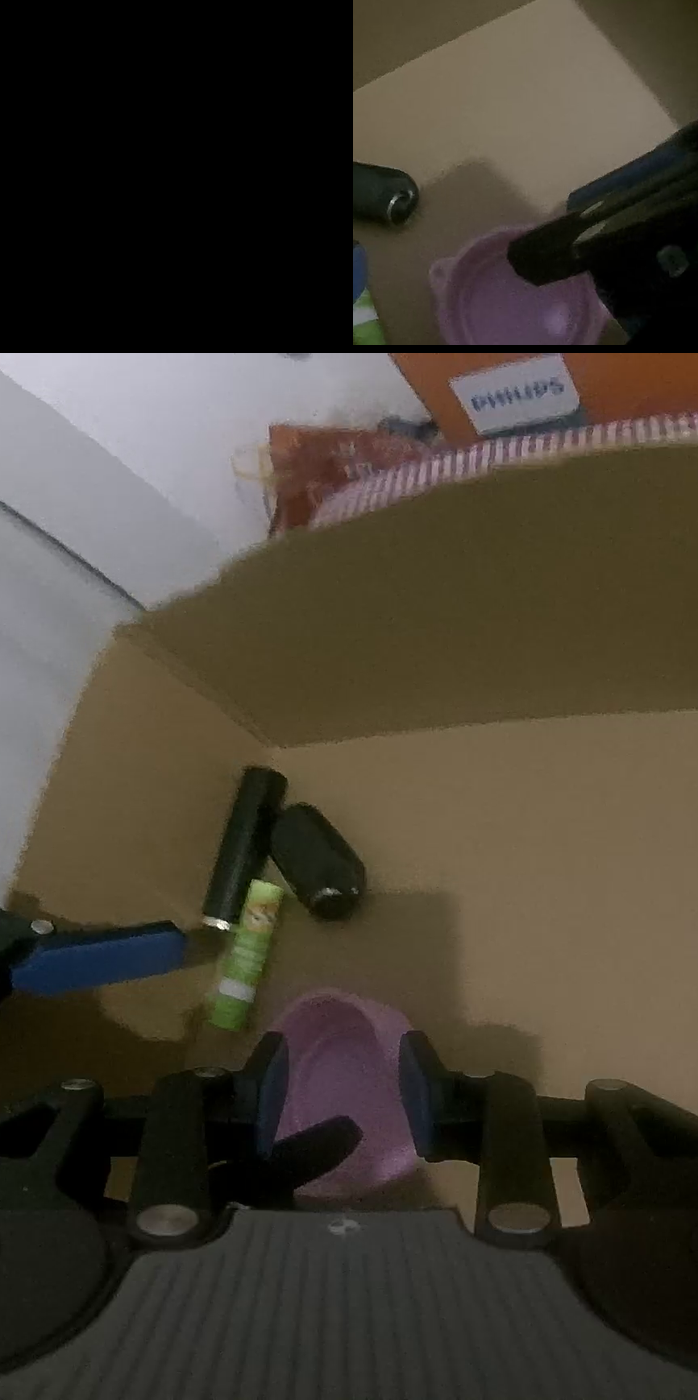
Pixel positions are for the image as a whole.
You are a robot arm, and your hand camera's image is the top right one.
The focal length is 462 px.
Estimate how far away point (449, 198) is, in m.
0.231
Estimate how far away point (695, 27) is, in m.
0.260
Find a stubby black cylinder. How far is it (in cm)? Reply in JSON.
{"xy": [357, 194], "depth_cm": 22.1}
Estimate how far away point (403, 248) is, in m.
0.222
